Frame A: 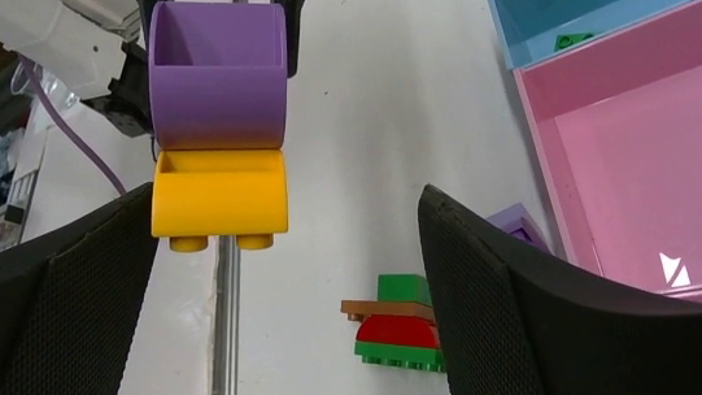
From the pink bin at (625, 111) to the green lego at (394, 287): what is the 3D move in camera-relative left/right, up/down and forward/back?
6.0 in left; 5.0 in down; 1.0 in forward.

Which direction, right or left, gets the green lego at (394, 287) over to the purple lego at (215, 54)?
Left.

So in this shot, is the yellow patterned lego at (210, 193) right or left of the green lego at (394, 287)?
Left.

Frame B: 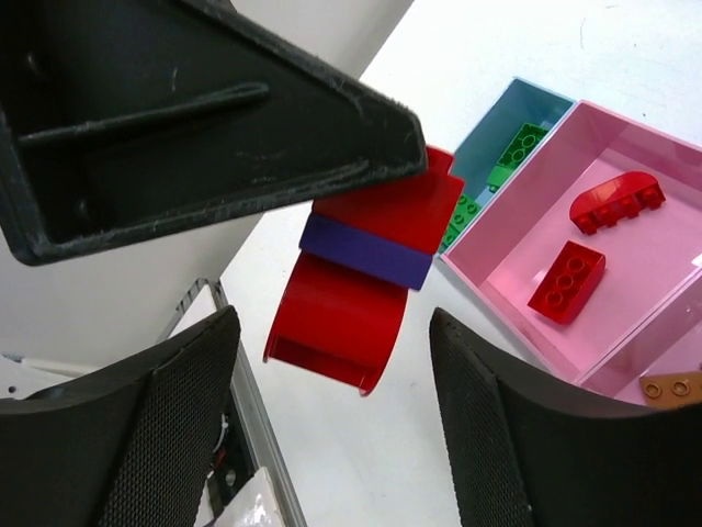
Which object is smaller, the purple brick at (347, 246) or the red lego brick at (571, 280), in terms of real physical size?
The purple brick.

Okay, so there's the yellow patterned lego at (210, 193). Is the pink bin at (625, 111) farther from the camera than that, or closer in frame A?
Farther.

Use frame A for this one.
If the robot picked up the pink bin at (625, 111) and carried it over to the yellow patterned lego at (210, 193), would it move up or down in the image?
Down.

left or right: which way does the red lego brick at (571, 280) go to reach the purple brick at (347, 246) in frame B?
Left.

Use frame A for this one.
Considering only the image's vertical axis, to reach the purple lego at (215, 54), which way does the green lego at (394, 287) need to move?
Up.

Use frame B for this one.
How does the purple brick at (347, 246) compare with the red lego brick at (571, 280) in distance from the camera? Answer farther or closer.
Closer.

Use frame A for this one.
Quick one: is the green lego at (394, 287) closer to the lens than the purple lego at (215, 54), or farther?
Farther.

